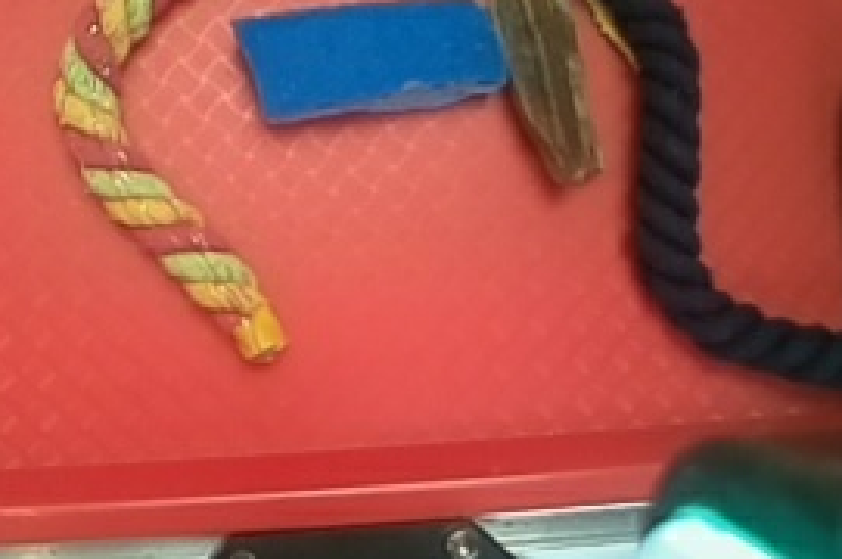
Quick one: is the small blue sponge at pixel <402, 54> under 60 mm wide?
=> Yes.
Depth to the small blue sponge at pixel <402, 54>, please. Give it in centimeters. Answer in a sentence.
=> The small blue sponge at pixel <402, 54> is at a depth of 27.9 cm.
